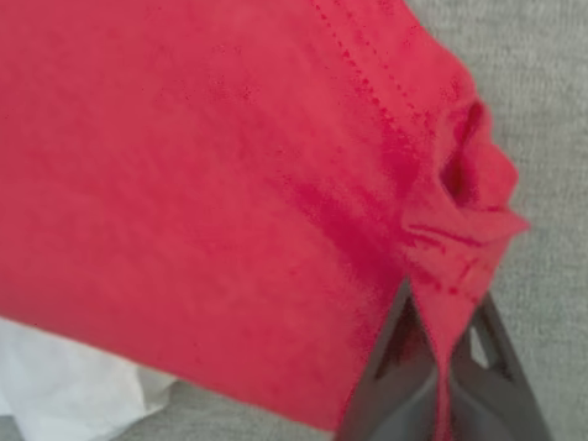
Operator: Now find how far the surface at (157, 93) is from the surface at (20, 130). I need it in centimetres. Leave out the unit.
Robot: 3.3
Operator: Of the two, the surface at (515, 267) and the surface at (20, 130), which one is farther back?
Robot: surface at (20, 130)
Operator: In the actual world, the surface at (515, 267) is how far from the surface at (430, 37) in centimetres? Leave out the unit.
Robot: 5.2
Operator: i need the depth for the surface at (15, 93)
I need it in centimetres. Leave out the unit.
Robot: 14.9
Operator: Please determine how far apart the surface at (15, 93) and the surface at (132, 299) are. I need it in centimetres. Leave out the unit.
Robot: 5.3
